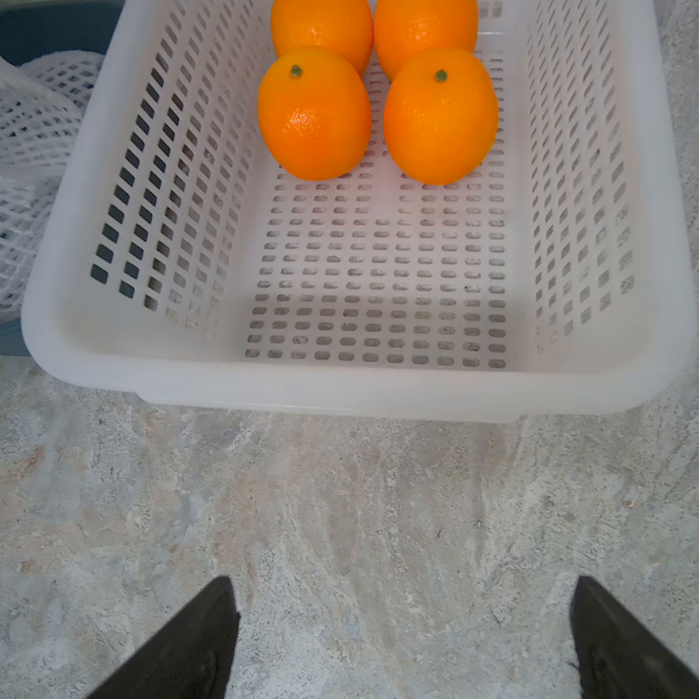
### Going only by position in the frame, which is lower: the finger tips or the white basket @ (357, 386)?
The finger tips

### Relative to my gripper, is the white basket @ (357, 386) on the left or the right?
Left

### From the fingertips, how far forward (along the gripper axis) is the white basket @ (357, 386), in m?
0.067 meters

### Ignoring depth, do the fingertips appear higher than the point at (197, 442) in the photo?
No

